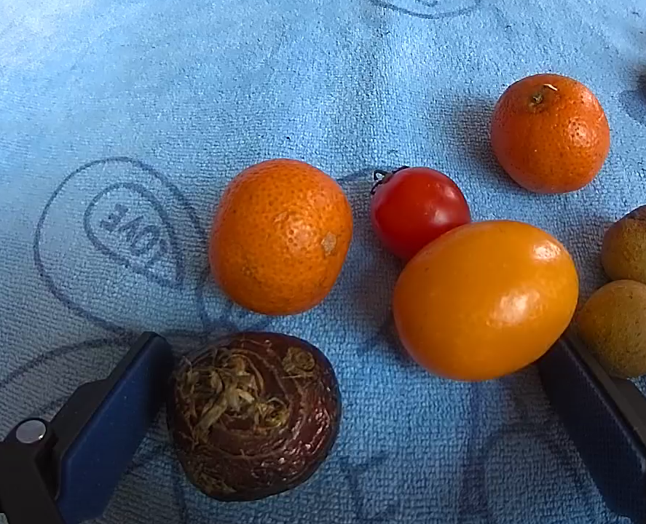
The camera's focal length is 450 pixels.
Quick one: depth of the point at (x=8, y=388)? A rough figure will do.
11 cm
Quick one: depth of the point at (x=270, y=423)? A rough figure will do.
9 cm
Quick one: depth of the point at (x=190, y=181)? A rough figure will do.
14 cm
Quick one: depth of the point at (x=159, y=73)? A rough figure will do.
17 cm
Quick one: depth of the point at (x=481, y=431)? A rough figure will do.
10 cm
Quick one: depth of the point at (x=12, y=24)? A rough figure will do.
18 cm
